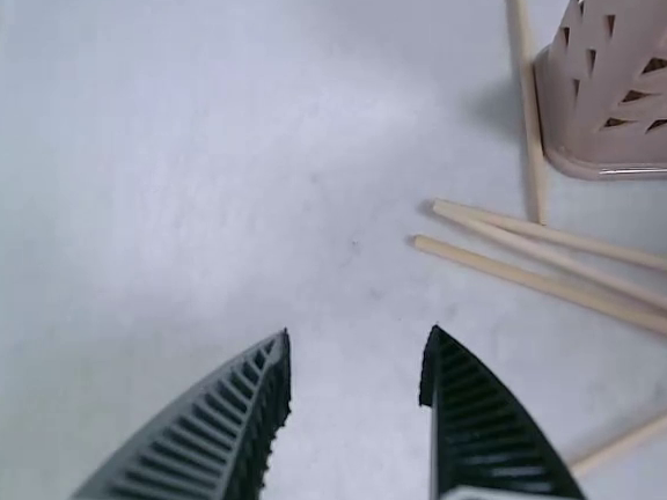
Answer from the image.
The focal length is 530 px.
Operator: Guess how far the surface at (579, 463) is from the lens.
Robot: 0.178 m from the camera.
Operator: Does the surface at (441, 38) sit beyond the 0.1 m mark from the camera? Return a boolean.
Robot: true
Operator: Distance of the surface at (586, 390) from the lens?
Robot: Approximately 0.184 m.
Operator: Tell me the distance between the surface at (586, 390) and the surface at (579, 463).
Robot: Looks like 0.024 m.
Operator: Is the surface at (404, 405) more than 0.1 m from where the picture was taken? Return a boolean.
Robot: true
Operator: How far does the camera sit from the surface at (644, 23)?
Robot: 0.143 m, roughly.
